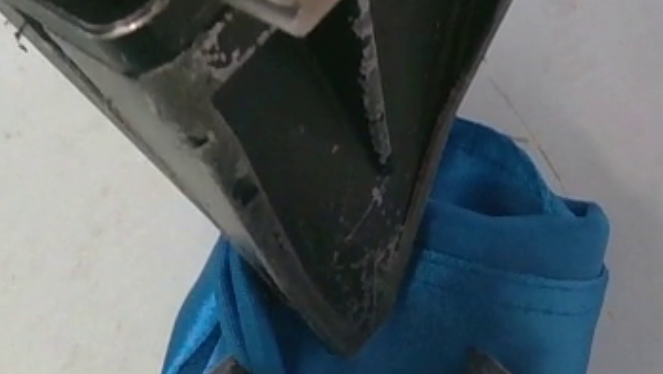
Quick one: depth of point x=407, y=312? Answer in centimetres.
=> around 14.8 centimetres
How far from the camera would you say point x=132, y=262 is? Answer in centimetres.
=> around 18.9 centimetres
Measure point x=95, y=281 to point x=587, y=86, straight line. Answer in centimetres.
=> around 12.6 centimetres
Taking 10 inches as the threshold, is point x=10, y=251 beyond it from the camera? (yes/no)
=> no
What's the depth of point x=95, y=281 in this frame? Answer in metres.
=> around 0.188 metres
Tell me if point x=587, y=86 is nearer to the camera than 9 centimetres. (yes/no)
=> no
